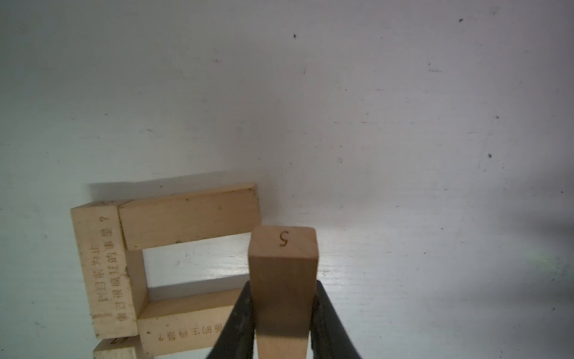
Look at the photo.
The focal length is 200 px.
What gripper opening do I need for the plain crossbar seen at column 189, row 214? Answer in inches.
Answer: 1.0 inches
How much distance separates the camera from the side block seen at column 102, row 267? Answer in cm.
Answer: 11.2 centimeters
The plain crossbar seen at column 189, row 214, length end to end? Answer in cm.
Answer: 7.6 centimeters
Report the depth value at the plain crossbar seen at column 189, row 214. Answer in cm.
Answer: 11.2 centimeters
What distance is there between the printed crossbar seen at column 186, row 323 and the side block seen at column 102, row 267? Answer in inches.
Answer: 2.2 inches
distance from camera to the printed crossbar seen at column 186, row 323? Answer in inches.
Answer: 4.8 inches
